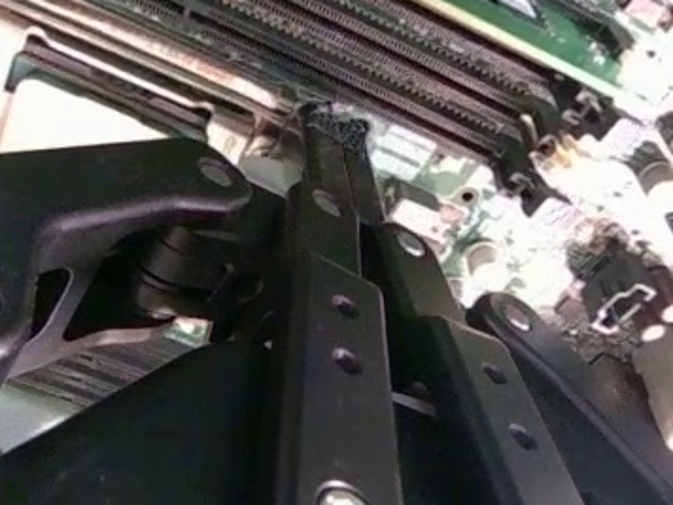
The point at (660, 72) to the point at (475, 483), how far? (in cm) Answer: 8.8 centimetres
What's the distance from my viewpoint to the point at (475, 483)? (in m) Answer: 0.081 metres
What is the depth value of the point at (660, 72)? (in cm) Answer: 13.5 centimetres
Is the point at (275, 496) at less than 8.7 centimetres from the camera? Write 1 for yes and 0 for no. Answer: 1
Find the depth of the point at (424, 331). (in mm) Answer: 102 millimetres
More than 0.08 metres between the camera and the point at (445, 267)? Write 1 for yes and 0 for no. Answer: 1
